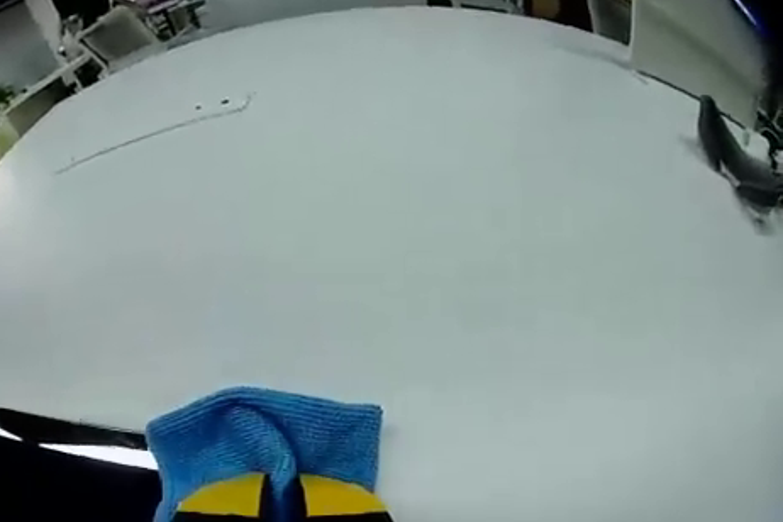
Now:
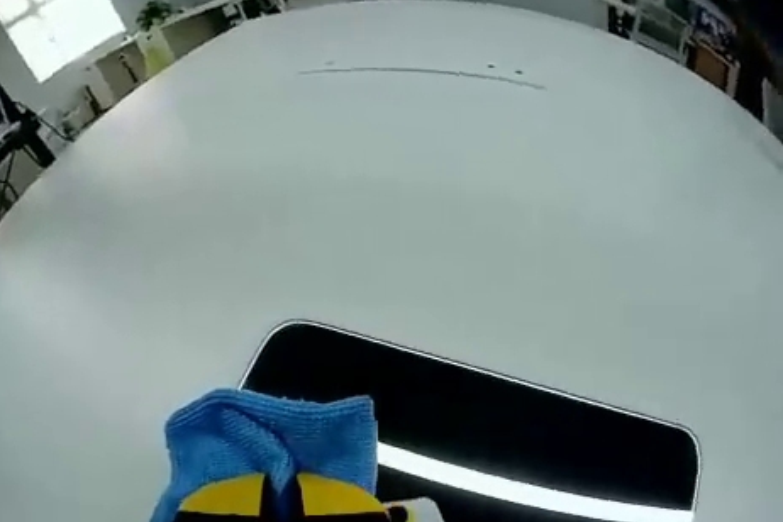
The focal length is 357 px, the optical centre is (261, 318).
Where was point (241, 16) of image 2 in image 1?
[77, 84]
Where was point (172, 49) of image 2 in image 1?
[18, 133]
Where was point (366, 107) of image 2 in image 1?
[82, 198]
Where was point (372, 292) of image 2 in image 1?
[39, 372]
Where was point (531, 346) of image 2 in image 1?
[127, 386]
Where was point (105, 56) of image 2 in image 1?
out of view
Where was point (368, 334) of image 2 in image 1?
[34, 404]
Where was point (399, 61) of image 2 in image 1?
[130, 131]
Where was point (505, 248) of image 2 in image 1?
[127, 304]
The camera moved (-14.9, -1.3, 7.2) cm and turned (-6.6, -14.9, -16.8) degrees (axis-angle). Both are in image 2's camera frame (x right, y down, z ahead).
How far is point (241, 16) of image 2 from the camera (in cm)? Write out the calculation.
Match in image 1: (77, 84)
Lens distortion: too large to triangulate
Estimated depth ≈ 271.7 cm
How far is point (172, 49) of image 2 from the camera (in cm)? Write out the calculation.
Match in image 1: (18, 133)
Lens distortion: too large to triangulate
Estimated depth ≈ 280.0 cm
